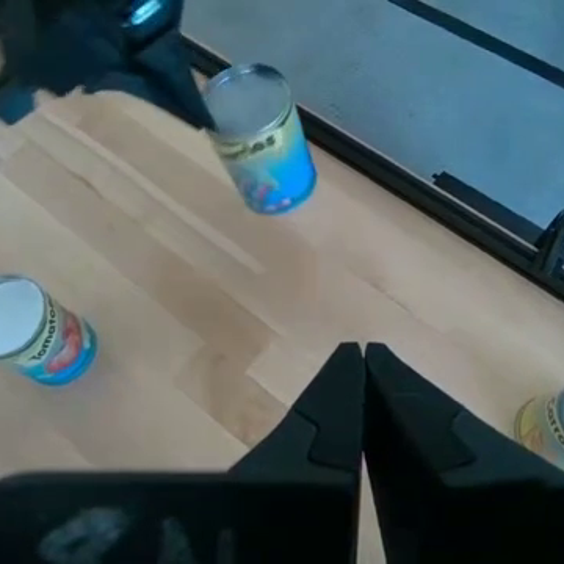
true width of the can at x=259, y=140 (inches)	2.4
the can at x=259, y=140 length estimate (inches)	4.4
